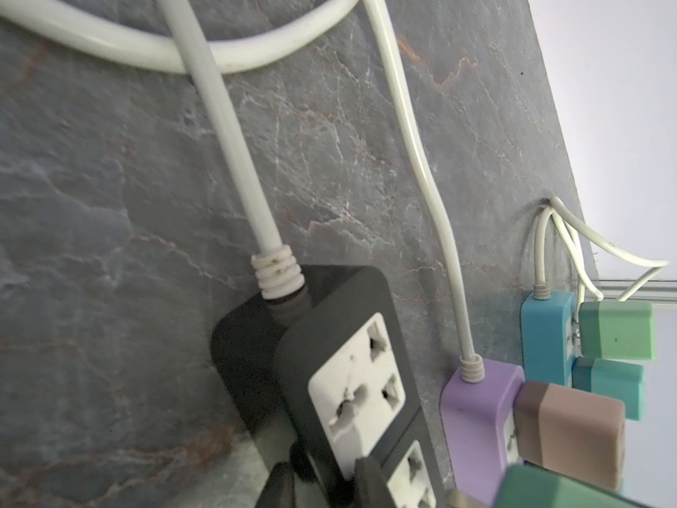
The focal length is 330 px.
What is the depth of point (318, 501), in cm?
9.1
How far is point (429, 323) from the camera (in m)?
0.184
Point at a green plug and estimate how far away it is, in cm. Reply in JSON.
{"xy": [617, 326], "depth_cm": 26.6}
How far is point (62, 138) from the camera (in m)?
0.073
